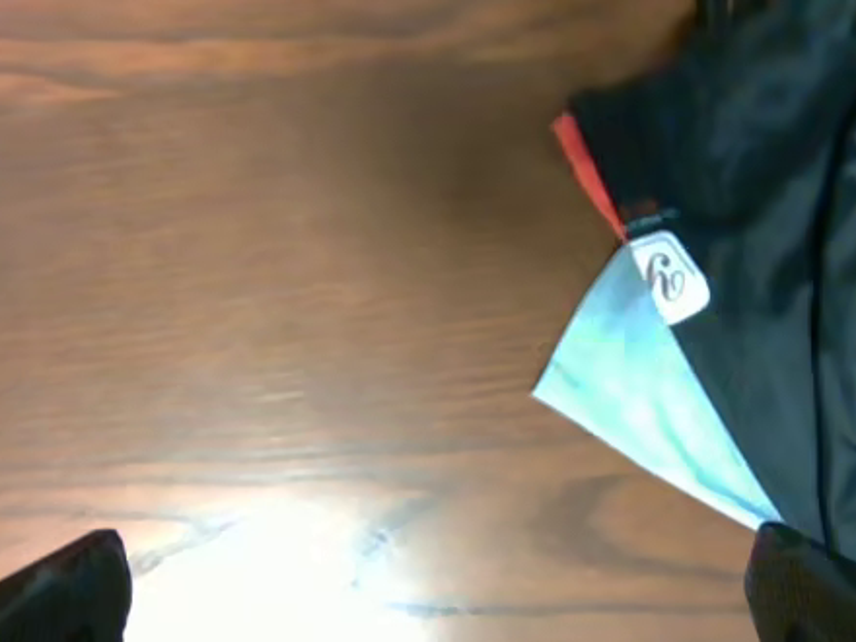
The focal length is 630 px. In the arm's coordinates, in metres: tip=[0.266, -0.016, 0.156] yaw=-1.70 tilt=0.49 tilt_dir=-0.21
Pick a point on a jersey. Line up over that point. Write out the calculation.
Jersey: pixel (823, 178)
Spot straight below the gripper: (416, 456)
Error right in the image ~ 0.164 m
Error up in the image ~ 0.114 m
Image right, in the arm's axes = (cos(yaw), sin(yaw)) = (cos(-1.70), sin(-1.70)) = (-0.129, -0.992)
Image up, in the arm's axes = (-sin(yaw), cos(yaw)) = (0.992, -0.129)
Move = error right * image right + error up * image up = 0.164 * (-0.129, -0.992) + 0.114 * (0.992, -0.129) = (0.092, -0.177) m
Goal = tip + move = (0.266, -0.016) + (0.092, -0.177) = (0.358, -0.193) m
Length of the move = sqrt(0.092**2 + (-0.177)**2) = 0.199 m
Already lined up (within 0.02 m)? 0.199 >= 0.02, so no
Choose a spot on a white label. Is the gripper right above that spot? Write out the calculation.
White label: pixel (674, 275)
Spot straight below the gripper: (416, 456)
Error right in the image ~ 0.102 m
Error up in the image ~ 0.074 m
Image right, in the arm's axes = (cos(yaw), sin(yaw)) = (cos(-1.70), sin(-1.70)) = (-0.129, -0.992)
Image up, in the arm's axes = (-sin(yaw), cos(yaw)) = (0.992, -0.129)
Move = error right * image right + error up * image up = 0.102 * (-0.129, -0.992) + 0.074 * (0.992, -0.129) = (0.060, -0.111) m
Goal = tip + move = (0.266, -0.016) + (0.060, -0.111) = (0.326, -0.127) m
Length of the move = sqrt(0.060**2 + (-0.111)**2) = 0.126 m
Lined up (within 0.02 m)? 0.126 >= 0.02, so no
